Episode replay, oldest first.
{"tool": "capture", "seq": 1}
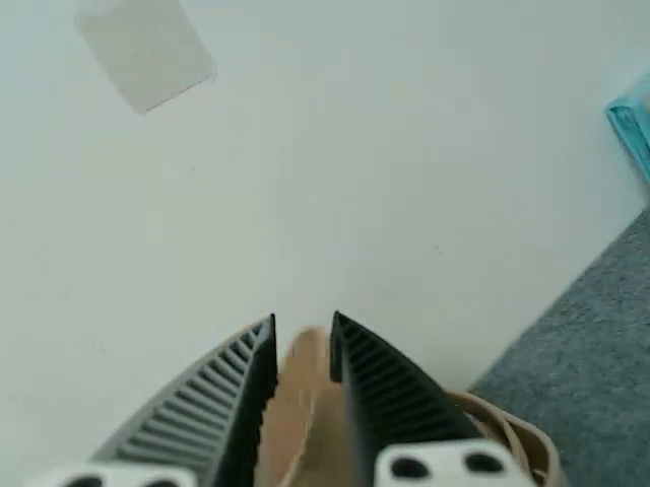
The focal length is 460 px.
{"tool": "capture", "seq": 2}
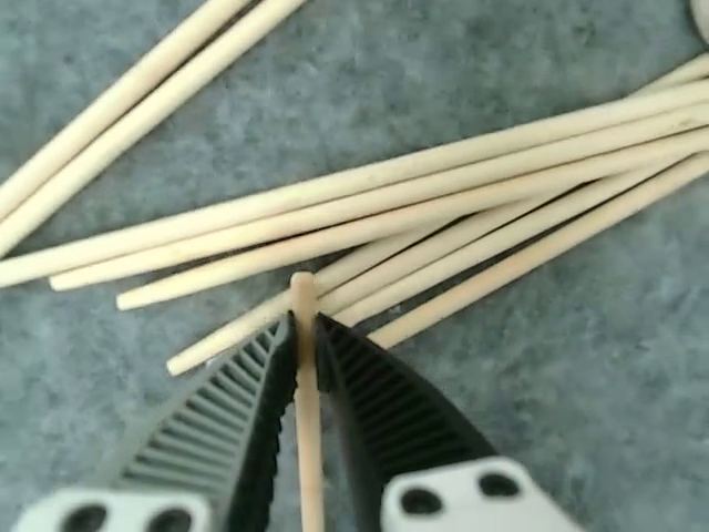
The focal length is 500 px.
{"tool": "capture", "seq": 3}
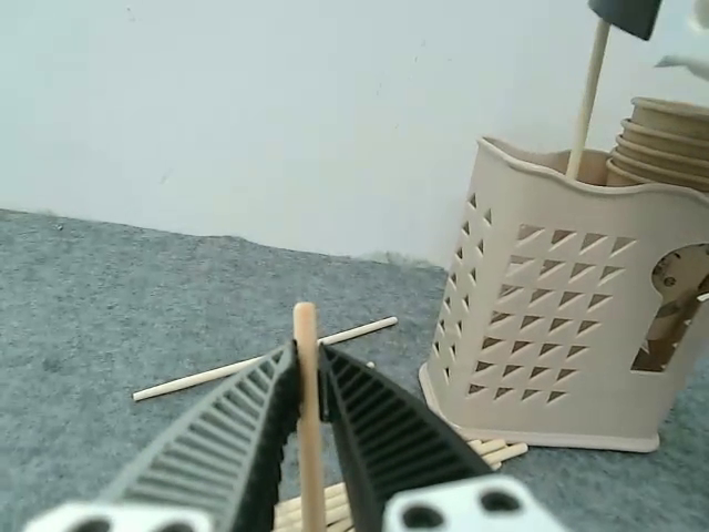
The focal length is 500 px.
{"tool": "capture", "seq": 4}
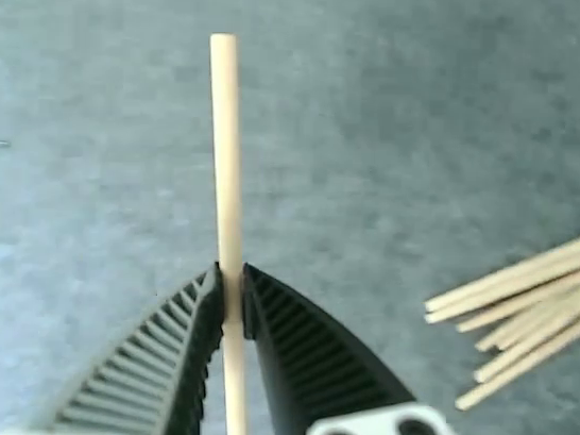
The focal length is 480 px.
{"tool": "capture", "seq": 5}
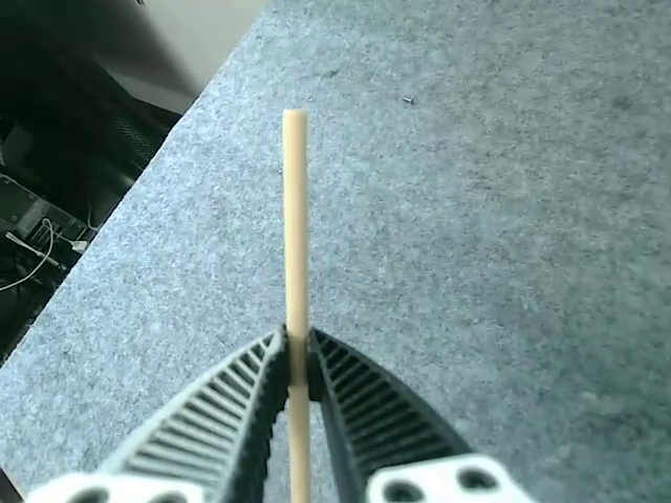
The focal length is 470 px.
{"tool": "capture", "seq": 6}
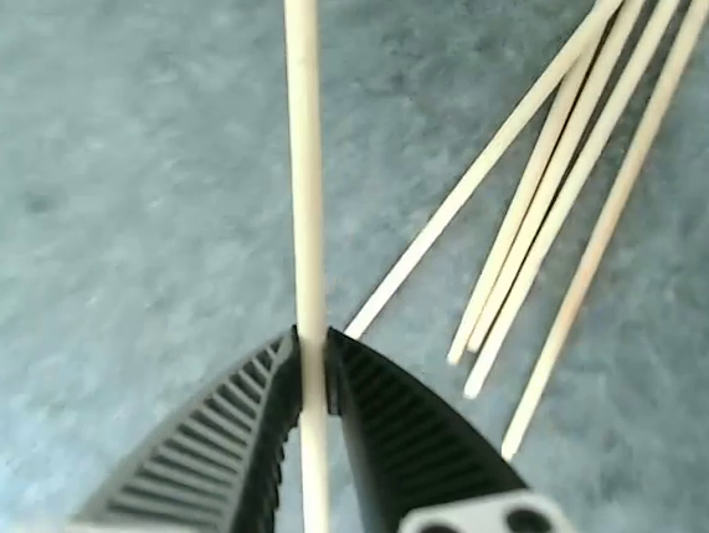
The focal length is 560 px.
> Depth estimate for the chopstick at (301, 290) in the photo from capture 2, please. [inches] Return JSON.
{"result_in": 4.8}
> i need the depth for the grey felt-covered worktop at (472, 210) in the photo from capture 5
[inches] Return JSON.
{"result_in": 10.4}
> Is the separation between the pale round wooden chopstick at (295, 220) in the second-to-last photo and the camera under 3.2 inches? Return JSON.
{"result": false}
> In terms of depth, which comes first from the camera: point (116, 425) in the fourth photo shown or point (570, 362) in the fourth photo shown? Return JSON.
{"result": "point (116, 425) in the fourth photo shown"}
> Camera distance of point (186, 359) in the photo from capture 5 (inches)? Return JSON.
{"result_in": 11.6}
